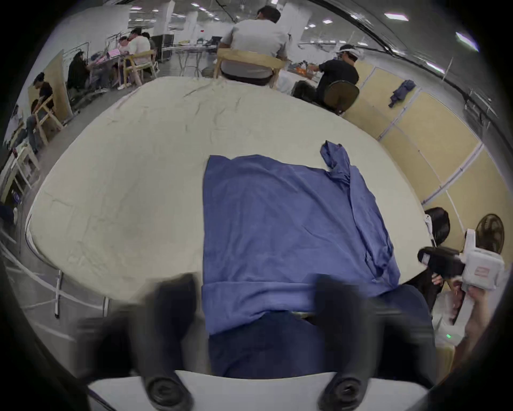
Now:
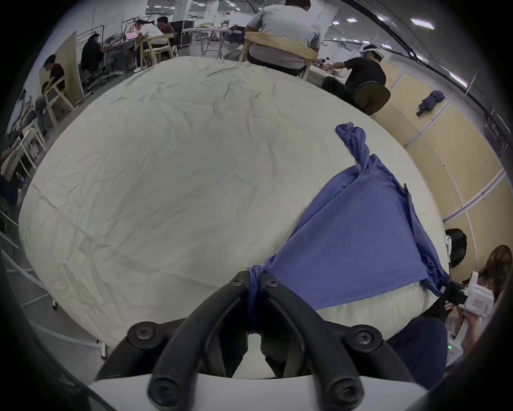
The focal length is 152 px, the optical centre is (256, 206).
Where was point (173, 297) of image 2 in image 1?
[156, 247]
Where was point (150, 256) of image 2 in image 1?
[144, 223]
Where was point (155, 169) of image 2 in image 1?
[147, 172]
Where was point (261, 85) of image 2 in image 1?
[226, 101]
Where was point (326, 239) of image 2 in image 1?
[262, 208]
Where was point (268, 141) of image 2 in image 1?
[224, 147]
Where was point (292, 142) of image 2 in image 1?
[244, 145]
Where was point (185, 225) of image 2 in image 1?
[166, 203]
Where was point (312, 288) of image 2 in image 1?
[250, 241]
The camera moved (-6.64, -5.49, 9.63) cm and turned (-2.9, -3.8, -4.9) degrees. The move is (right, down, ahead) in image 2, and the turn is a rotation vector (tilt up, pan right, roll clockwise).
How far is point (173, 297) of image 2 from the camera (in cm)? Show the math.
Match in image 1: (156, 247)
Lens distortion: too large to triangulate
Depth ≈ 12.7 cm
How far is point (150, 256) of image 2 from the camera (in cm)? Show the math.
Match in image 1: (144, 223)
Lens distortion: too large to triangulate
Depth ≈ 13.8 cm
